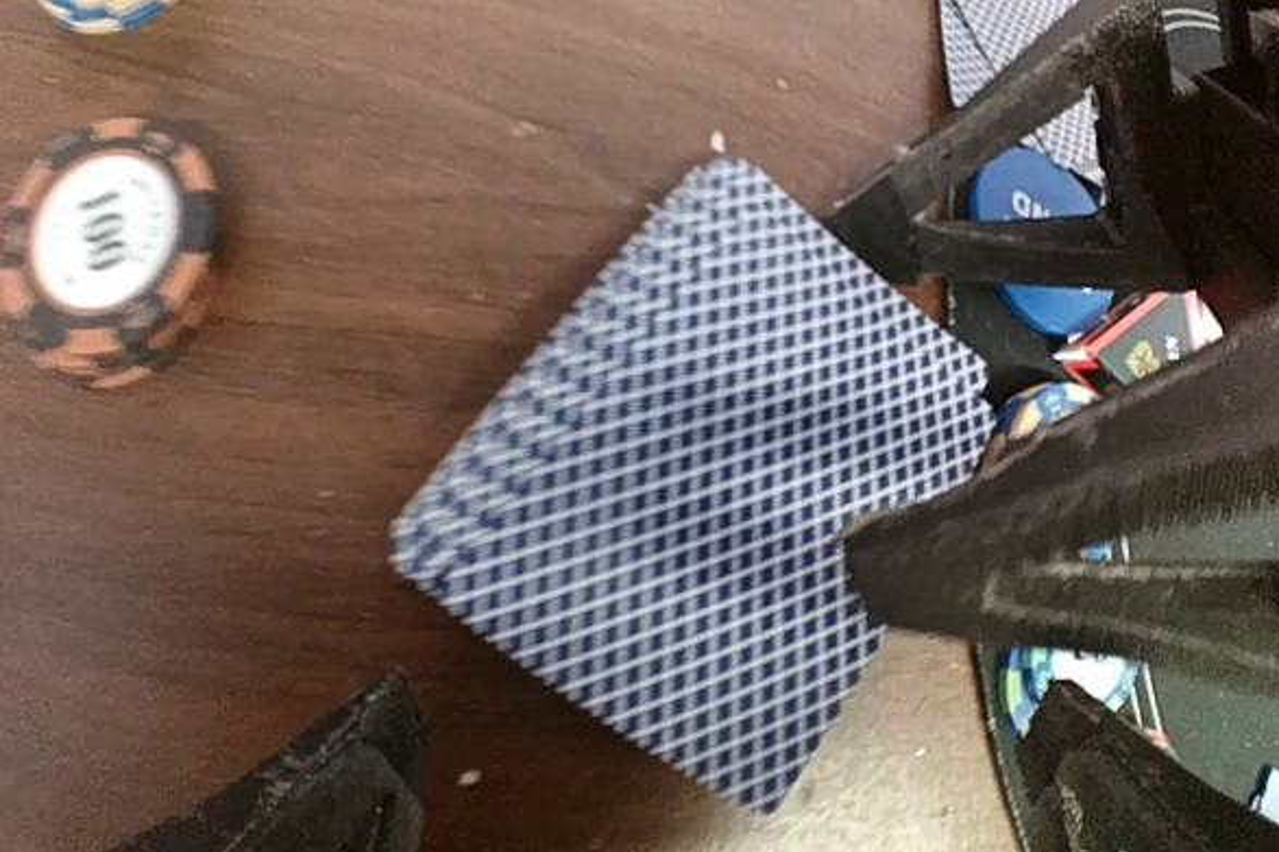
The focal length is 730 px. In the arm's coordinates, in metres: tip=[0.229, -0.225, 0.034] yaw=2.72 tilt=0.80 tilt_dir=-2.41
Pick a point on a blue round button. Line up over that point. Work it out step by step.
Blue round button: pixel (1018, 184)
Going straight down, the gripper lands at: (701, 720)
Gap right in the image ~ 0.083 m
Gap up in the image ~ 0.112 m
Image right, in the arm's axes = (cos(yaw), sin(yaw)) = (cos(2.72), sin(2.72)) = (-0.912, 0.409)
Image up, in the arm's axes = (-sin(yaw), cos(yaw)) = (-0.409, -0.912)
Move = gap right * image right + gap up * image up = 0.083 * (-0.912, 0.409) + 0.112 * (-0.409, -0.912) = (-0.122, -0.068) m
New position = tip + move = (0.229, -0.225) + (-0.122, -0.068) = (0.107, -0.293) m
Distance to move = sqrt((-0.122)**2 + (-0.068)**2) = 0.140 m
Already lined up (within 0.02 m)? 0.140 >= 0.02, so no
